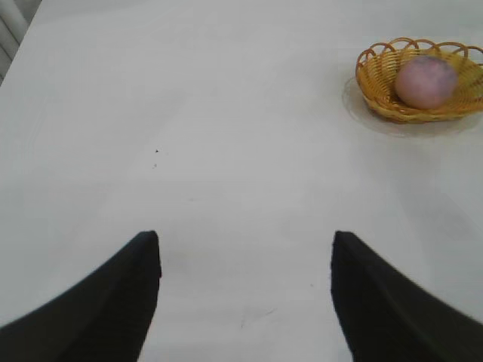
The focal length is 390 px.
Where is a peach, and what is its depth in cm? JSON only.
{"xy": [426, 82], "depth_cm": 38.4}
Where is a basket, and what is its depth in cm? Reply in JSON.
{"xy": [377, 84], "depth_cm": 42.6}
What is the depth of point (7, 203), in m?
0.330
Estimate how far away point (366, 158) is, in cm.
37.1
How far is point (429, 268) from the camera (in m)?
0.307
